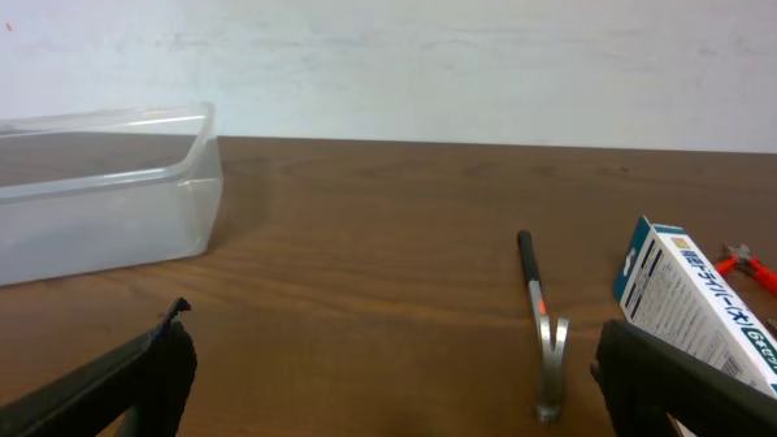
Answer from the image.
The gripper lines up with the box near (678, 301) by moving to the right.
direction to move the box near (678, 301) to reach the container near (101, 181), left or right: left
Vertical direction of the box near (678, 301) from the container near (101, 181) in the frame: down
